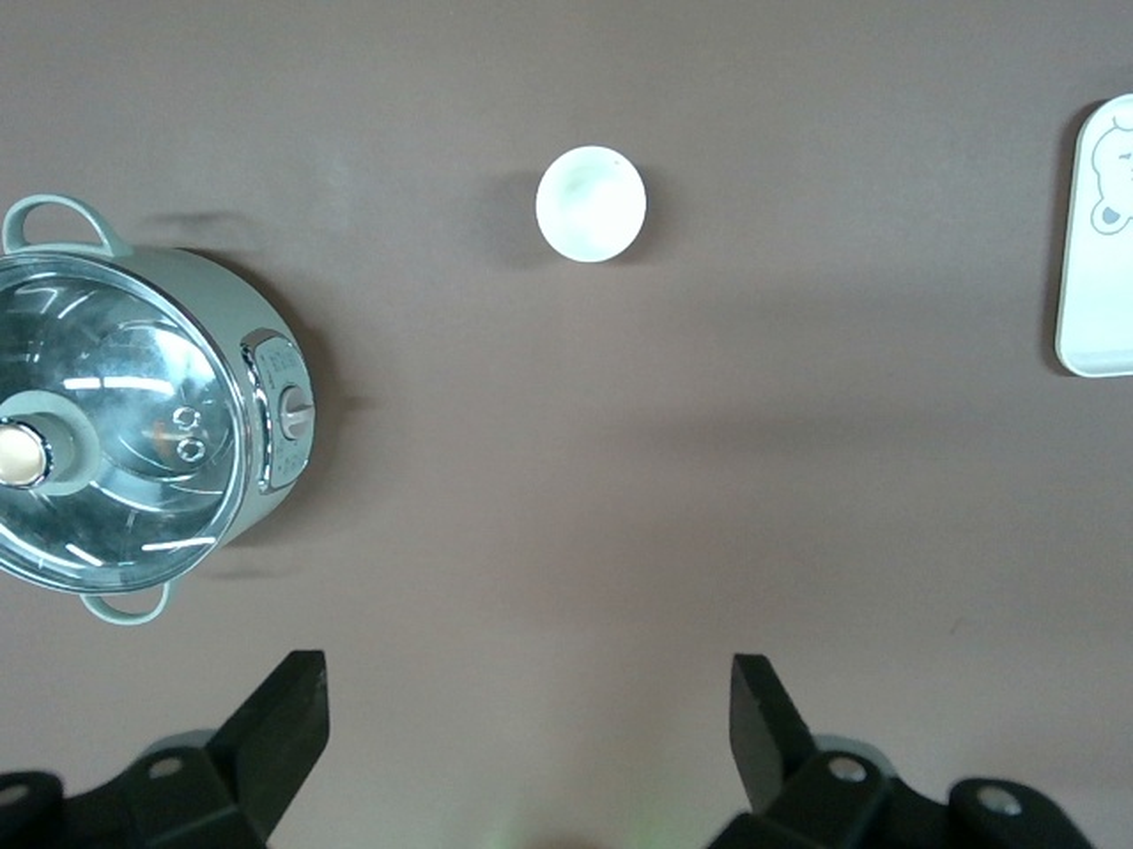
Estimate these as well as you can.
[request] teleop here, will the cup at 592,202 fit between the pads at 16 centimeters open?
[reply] yes
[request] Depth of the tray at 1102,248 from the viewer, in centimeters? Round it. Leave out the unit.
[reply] 56
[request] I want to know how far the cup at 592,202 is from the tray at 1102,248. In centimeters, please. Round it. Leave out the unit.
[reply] 43
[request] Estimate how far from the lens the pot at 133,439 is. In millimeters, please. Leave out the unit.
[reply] 523
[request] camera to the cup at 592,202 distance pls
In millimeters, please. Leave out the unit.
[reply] 495
